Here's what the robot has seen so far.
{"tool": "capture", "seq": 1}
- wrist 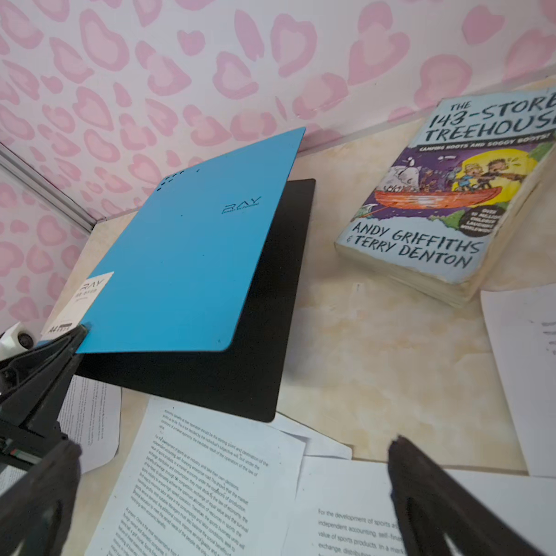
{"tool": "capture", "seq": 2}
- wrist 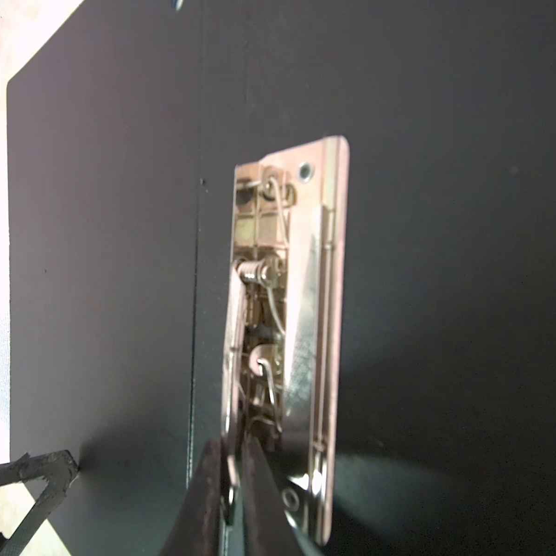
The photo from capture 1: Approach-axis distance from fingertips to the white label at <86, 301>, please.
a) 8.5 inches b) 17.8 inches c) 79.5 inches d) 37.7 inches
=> a
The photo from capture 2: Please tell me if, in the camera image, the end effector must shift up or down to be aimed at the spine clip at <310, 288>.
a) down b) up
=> b
